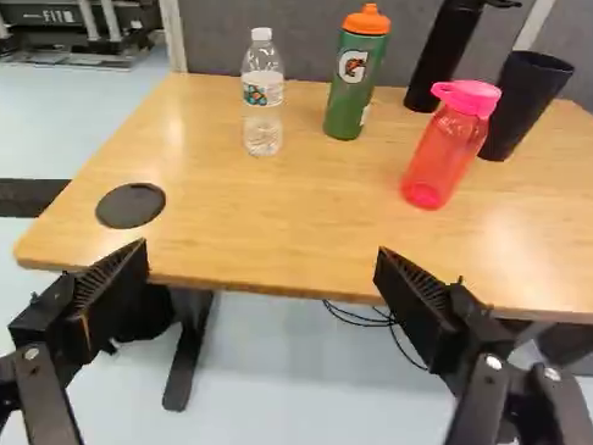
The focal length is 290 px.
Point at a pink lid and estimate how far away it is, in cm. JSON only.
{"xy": [471, 96], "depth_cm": 31.8}
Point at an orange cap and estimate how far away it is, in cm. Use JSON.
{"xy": [367, 21], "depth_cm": 42.5}
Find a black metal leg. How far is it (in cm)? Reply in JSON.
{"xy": [192, 304], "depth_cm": 83.2}
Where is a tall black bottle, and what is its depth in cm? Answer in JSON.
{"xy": [460, 11], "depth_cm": 51.8}
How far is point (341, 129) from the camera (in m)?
0.533
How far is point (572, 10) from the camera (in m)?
0.631
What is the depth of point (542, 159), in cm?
52.0
